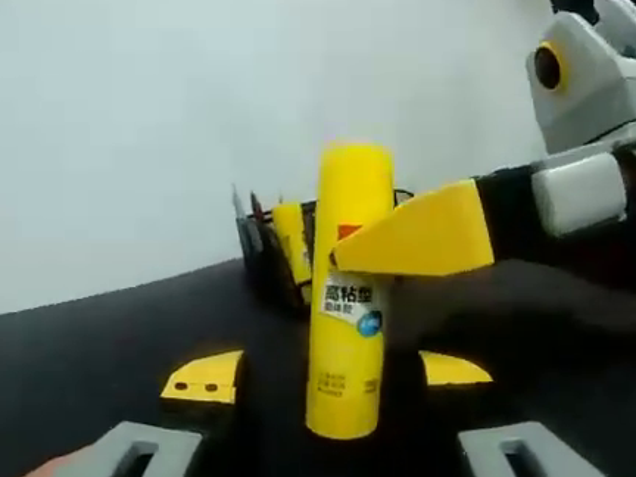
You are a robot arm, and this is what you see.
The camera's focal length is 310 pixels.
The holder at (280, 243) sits 0.309m from the camera.
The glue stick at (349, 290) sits 0.102m from the camera.
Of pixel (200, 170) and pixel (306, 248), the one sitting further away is pixel (200, 170).
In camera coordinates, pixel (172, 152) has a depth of 0.534m.
